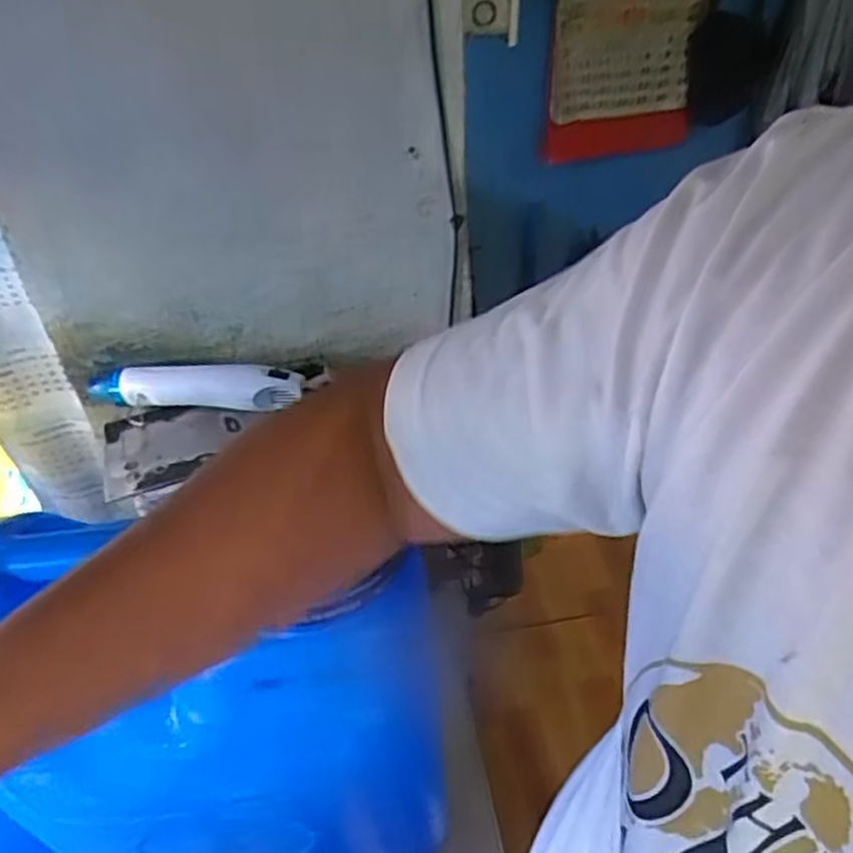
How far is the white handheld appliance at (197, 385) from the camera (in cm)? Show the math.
Endpoints: (88, 387), (304, 387)
Real size ≈ 22.4 cm
Size in pixels = 304 − 88 = 216 px
Focal length ≈ 750 px
Depth = focal length × real size / size in pixels = 750 × 22.4 / 216 = 77.8 cm
